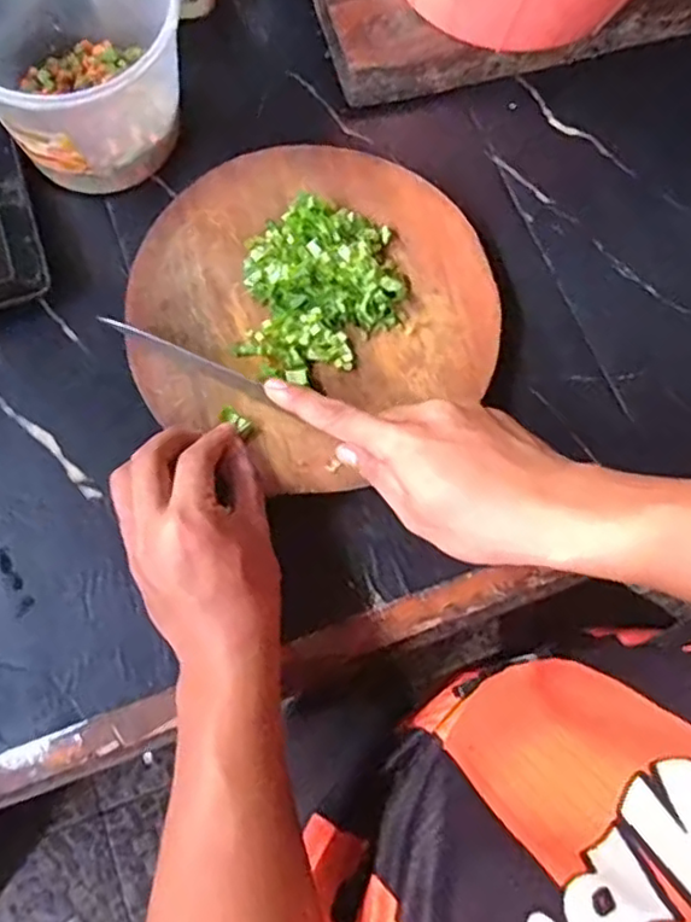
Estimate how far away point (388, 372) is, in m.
0.49
